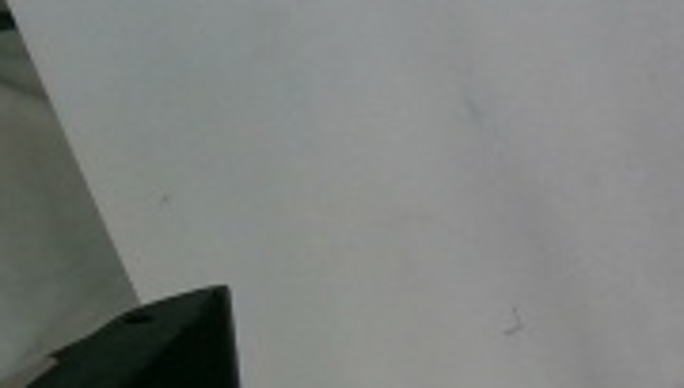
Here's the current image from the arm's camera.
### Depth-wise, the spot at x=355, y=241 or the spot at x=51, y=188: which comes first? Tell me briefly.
The spot at x=355, y=241 is nearer.

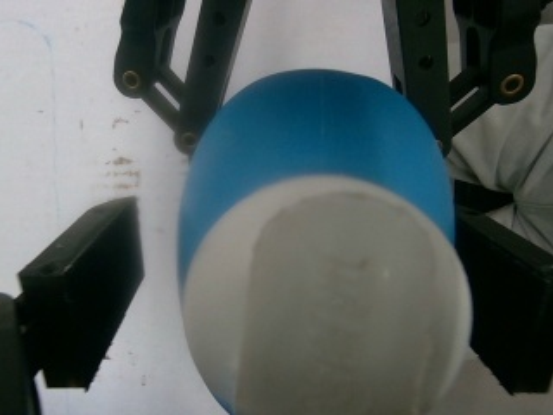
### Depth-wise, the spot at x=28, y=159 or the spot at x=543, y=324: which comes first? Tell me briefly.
The spot at x=543, y=324 is nearer.

